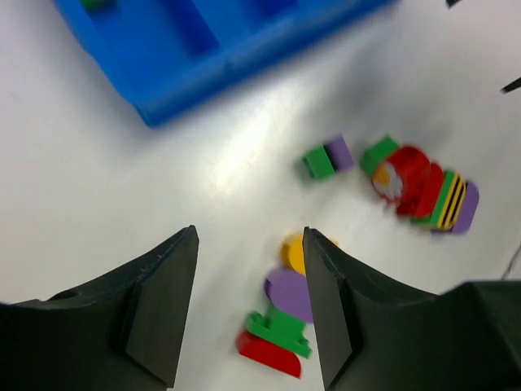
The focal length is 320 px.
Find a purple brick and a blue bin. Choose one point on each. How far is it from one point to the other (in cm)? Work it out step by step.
Purple brick: pixel (337, 150), depth ≈ 29.1 cm
Blue bin: pixel (167, 53), depth ≈ 31.3 cm
Difference in the image plane ≈ 19.0 cm
Depth difference = 31.3 − 29.1 = 2.2 cm
Total distance = √(difference in the image plane² + depth difference²) = √(19.0² + 2.2²) = 19.1 cm
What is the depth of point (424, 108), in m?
0.370
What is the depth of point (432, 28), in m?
0.380
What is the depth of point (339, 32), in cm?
35.5
